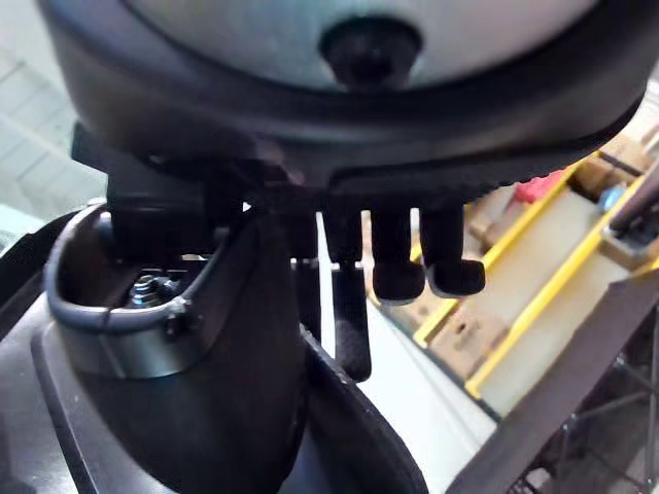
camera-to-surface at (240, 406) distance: 6.1 cm.
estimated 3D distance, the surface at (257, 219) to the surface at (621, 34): 6.7 cm.
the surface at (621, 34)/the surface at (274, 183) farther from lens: The surface at (274, 183).
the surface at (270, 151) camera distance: 5.4 cm.
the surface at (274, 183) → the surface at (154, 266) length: 2.9 cm.
